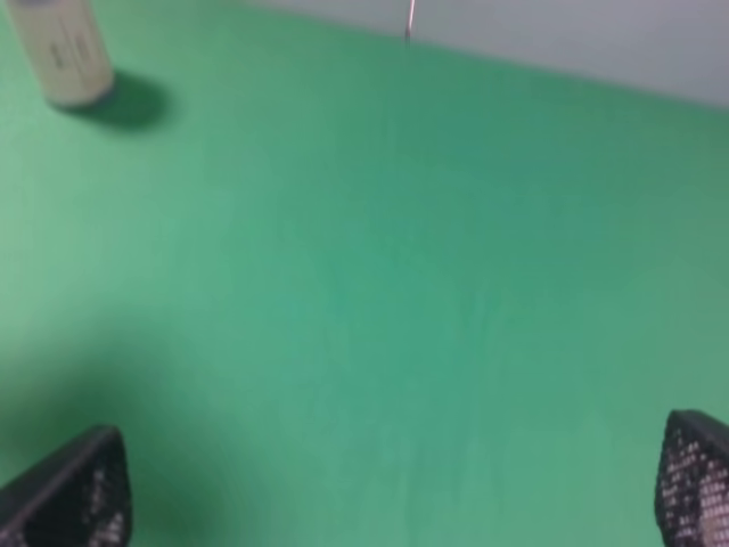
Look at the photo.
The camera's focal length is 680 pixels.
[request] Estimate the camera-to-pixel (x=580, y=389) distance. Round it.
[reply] 48 cm.
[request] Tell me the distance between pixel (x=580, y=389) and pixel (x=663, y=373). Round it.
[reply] 6 cm.
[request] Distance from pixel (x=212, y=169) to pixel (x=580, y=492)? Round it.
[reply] 37 cm.
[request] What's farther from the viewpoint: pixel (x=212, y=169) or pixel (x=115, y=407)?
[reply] Pixel (x=212, y=169).
